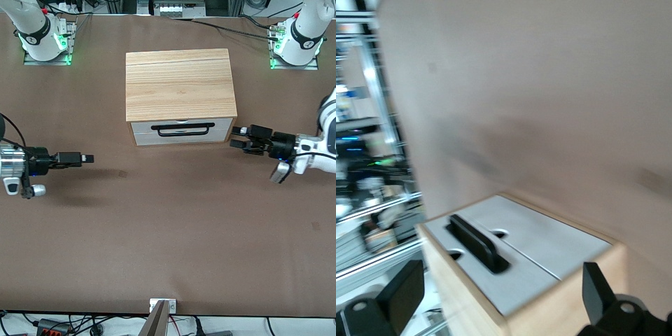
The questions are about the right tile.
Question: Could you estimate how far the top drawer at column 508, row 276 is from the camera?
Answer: Approximately 349 millimeters.

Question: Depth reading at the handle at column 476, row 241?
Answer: Approximately 403 millimeters.

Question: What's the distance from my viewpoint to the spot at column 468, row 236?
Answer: Approximately 428 millimeters.

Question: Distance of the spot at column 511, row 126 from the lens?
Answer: Approximately 530 millimeters.

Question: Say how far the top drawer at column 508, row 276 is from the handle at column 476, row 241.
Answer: Approximately 77 millimeters.

